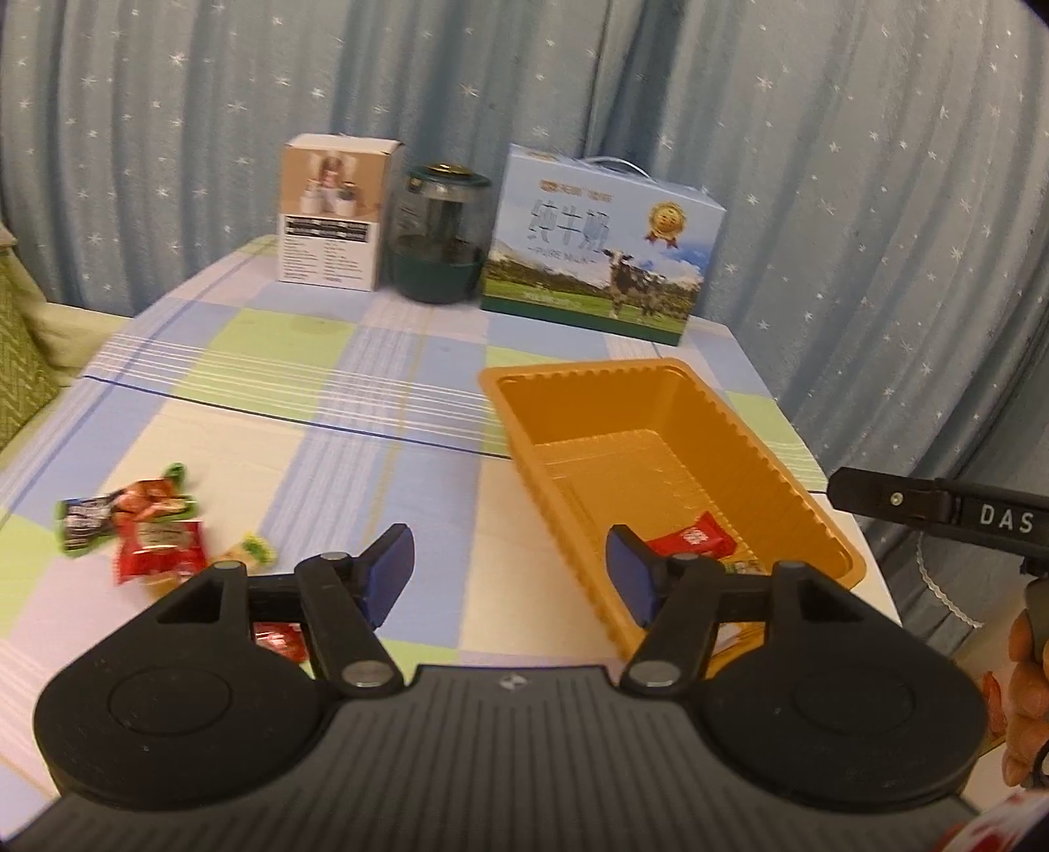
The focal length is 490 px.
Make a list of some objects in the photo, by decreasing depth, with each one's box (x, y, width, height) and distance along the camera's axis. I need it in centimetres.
milk carton box: [481, 145, 243, 200]; 56.2 cm
dark green glass kettle: [390, 163, 102, 141]; 54.8 cm
brown white cardboard box: [278, 134, 125, 156]; 52.6 cm
orange plastic bin: [480, 358, 385, 301]; 44.7 cm
red snack packet: [646, 512, 90, 47]; 33.0 cm
yellow snack packet: [212, 533, 64, 42]; 27.2 cm
red snack packet: [114, 521, 94, 64]; 22.5 cm

